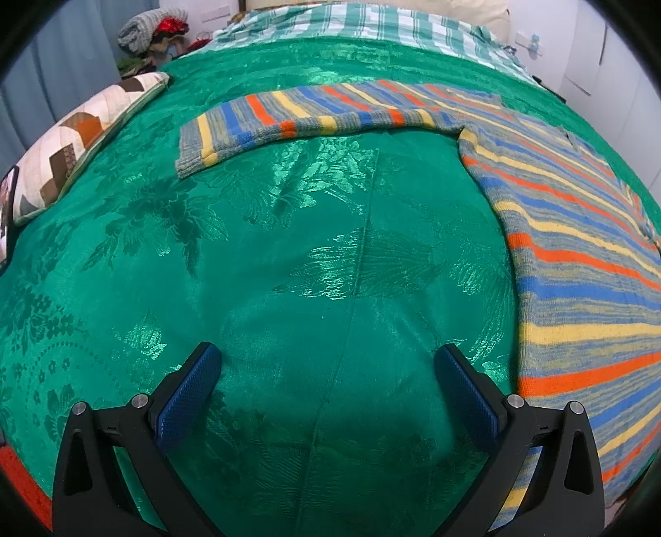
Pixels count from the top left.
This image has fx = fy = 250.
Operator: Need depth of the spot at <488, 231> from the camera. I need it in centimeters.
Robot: 12.3 cm.
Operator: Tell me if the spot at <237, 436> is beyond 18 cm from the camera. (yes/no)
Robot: No.
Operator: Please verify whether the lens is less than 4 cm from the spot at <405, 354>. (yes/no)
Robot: No.
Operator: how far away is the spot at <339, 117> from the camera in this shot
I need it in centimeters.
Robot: 16.2 cm.
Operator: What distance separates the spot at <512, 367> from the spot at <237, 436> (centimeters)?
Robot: 12.1 cm.
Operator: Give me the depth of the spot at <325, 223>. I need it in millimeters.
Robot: 121 mm.
